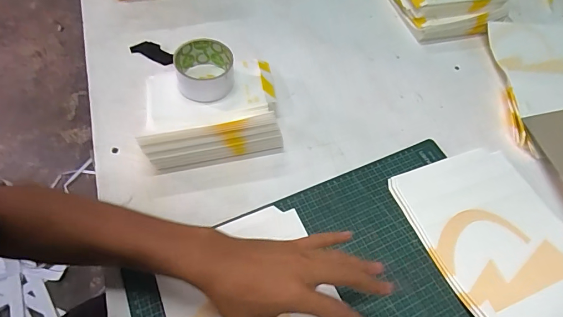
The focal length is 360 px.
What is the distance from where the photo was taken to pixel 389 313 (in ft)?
1.30

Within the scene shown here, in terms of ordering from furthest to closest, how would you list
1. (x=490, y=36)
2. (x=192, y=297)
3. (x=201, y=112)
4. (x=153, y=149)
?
(x=490, y=36) → (x=201, y=112) → (x=153, y=149) → (x=192, y=297)

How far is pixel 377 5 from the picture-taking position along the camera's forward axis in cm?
73.4

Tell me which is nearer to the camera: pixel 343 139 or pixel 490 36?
pixel 343 139

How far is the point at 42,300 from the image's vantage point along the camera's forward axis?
1.07m

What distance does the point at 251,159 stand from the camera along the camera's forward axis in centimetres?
50.7

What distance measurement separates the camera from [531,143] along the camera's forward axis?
52.8 cm

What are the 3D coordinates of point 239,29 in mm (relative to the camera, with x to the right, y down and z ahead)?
(-79, -245, 684)

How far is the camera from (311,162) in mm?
505

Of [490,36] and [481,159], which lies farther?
[490,36]

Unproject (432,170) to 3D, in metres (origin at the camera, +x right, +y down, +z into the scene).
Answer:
(0.209, 0.016, 0.499)

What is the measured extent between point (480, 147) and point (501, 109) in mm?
93

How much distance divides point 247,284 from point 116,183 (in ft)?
0.86

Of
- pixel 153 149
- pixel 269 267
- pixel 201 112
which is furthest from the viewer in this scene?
pixel 201 112

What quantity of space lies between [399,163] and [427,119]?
103 millimetres

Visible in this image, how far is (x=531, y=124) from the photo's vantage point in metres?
0.54

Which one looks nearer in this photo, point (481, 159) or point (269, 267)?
point (269, 267)

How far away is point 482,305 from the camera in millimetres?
386

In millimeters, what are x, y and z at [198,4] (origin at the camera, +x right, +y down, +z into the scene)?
(-169, -313, 733)

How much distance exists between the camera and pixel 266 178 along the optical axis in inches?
19.32

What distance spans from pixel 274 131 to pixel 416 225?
21.7cm

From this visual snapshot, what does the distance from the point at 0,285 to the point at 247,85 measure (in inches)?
40.65

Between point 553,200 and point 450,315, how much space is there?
235 millimetres
